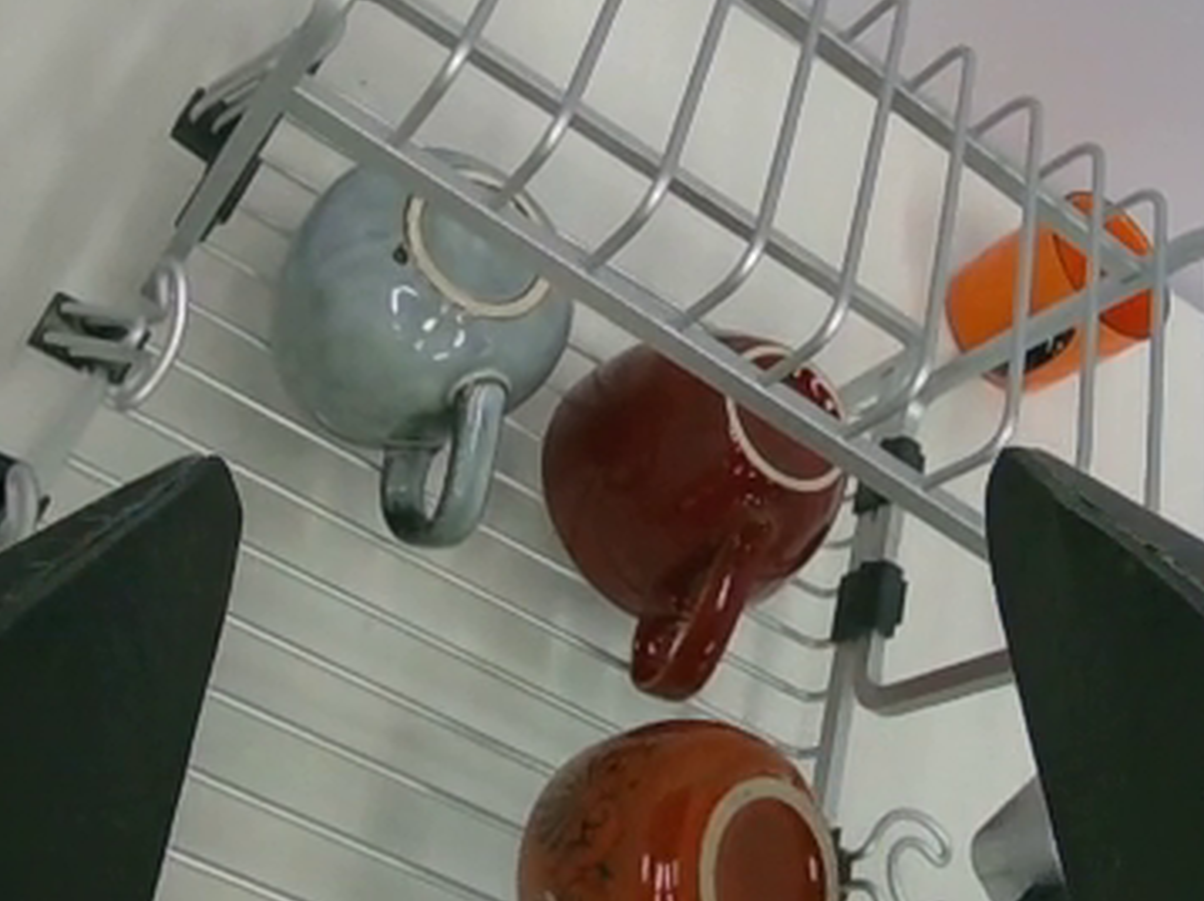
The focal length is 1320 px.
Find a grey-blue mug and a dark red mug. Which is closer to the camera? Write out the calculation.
Grey-blue mug: at (422, 331), depth ≈ 40.3 cm
Dark red mug: at (691, 502), depth ≈ 45.5 cm
Compare the depths: 40.3 < 45.5
Closer: grey-blue mug
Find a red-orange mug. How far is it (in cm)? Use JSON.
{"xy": [674, 879], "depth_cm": 31.2}
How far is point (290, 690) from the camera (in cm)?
45.5
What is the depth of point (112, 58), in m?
0.527
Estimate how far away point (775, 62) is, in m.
0.756
